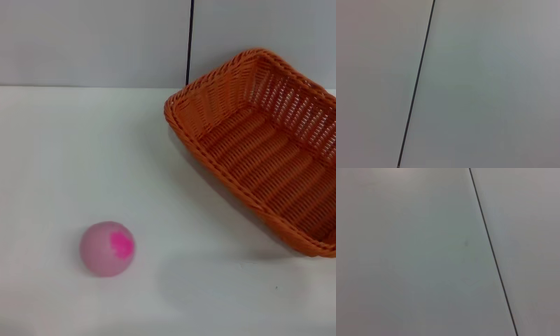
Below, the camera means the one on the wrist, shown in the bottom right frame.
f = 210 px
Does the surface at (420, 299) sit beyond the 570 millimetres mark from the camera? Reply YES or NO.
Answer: NO
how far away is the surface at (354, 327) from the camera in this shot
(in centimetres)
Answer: 38.9 centimetres
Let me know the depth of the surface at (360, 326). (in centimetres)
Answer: 38.9 centimetres
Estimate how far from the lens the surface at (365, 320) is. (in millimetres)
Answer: 393 millimetres
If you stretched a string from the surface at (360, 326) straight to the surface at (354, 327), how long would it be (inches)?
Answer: 0.4 inches
